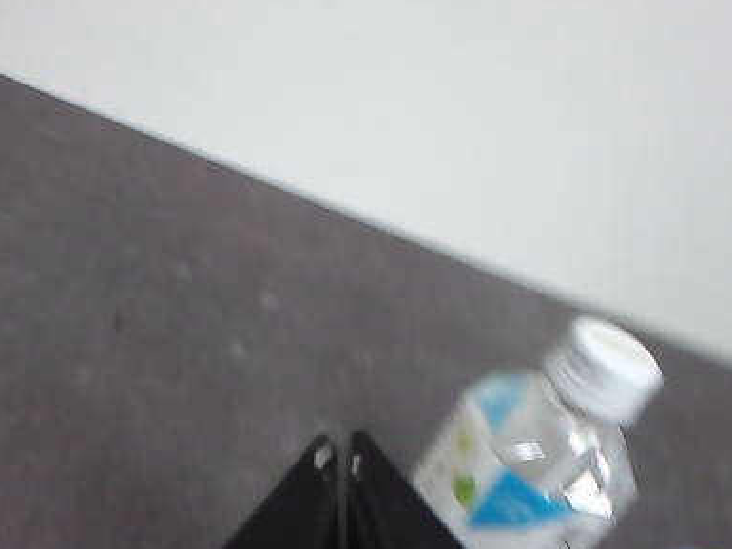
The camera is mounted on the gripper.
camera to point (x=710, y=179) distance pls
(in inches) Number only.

29.4

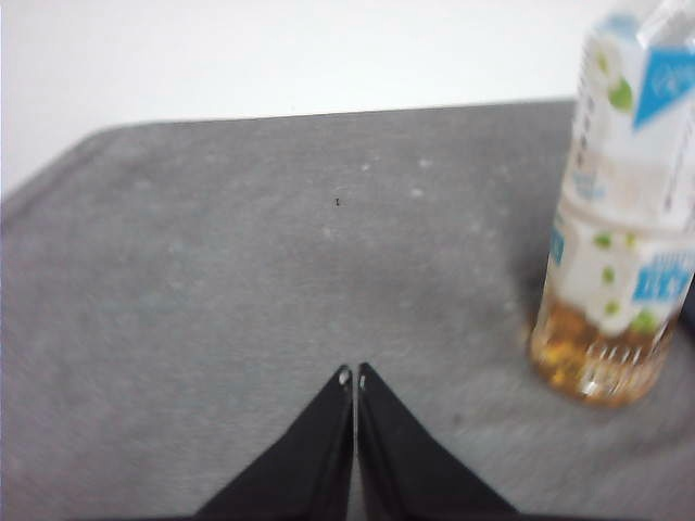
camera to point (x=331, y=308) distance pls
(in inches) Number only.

12.8

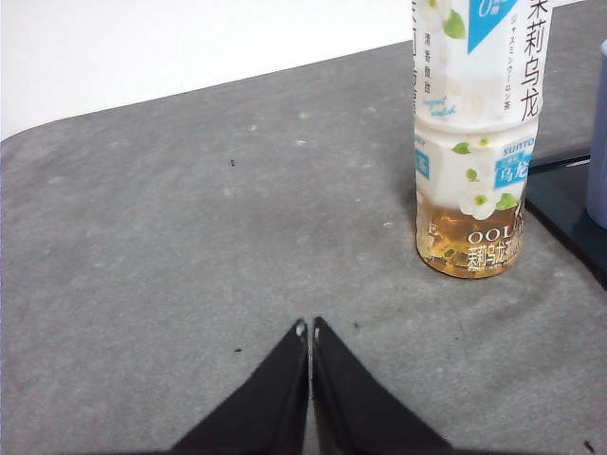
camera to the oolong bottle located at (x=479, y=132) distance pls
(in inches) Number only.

7.8

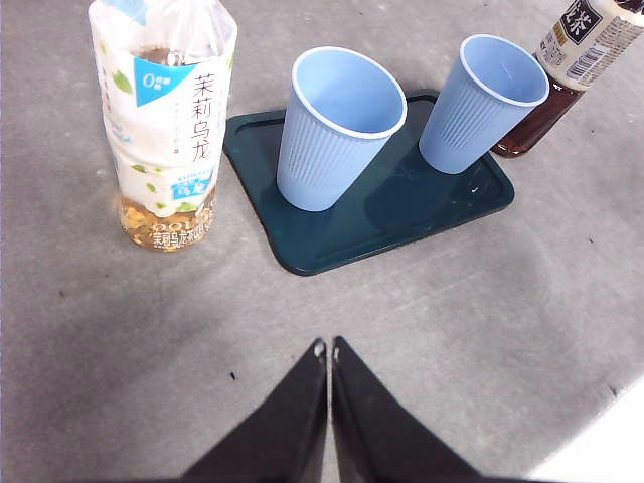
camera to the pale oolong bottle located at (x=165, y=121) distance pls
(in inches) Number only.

8.6

